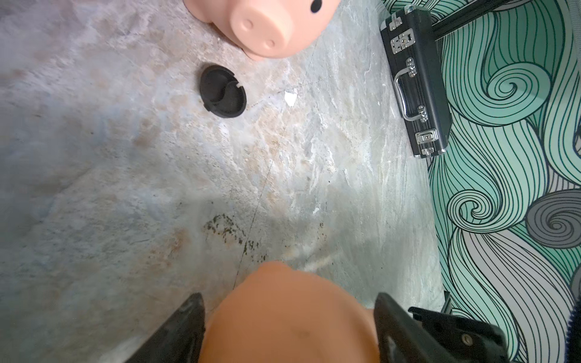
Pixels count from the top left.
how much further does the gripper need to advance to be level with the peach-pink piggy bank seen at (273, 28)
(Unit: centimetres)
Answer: 8.2 centimetres more.
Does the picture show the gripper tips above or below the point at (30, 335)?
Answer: The gripper tips appear above the point at (30, 335) in the picture.
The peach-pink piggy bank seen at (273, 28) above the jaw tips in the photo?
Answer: Yes.
